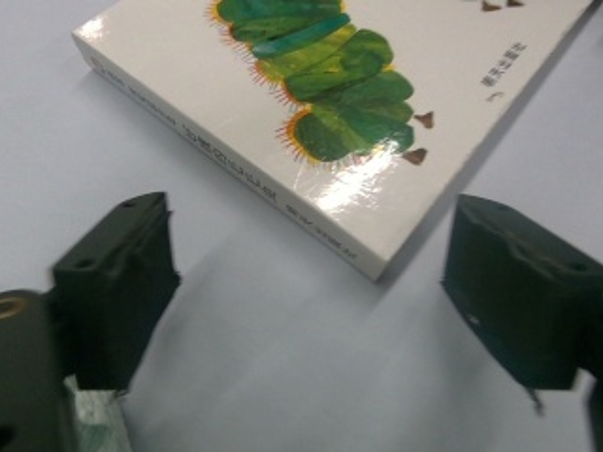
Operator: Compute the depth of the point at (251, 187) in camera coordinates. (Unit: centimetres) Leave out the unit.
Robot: 12.6
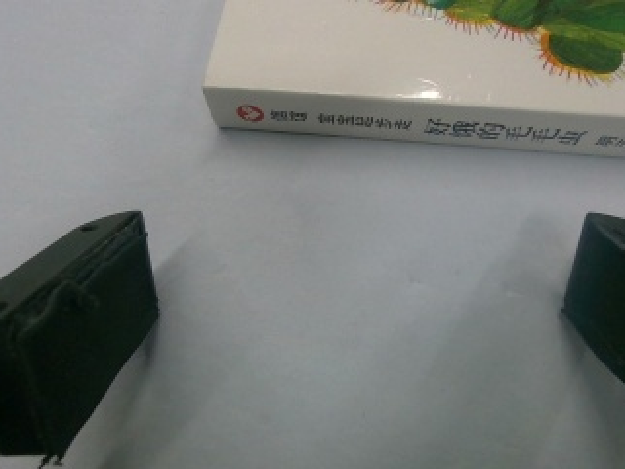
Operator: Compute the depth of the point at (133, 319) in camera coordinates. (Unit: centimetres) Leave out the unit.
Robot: 7.8
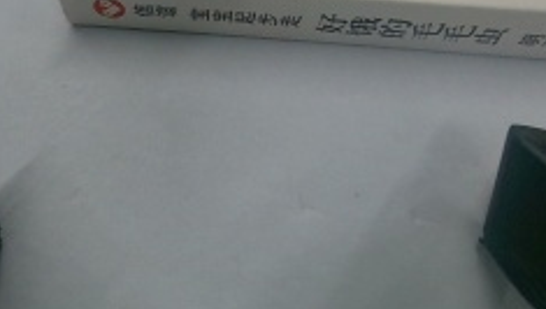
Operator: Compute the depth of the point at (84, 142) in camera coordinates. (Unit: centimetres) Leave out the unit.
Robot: 9.9
